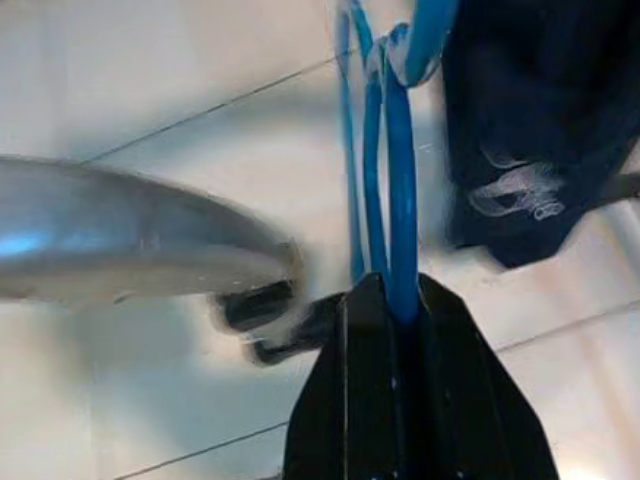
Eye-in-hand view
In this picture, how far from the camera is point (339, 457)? Looks like 7.0 cm.
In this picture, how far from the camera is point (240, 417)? Looks like 88.9 cm.
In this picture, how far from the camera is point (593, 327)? Looks like 78.4 cm.
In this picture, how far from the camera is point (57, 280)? Looks like 36.7 cm.
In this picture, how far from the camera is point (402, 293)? Looks like 8.7 cm.
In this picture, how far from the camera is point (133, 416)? Looks like 94.0 cm.
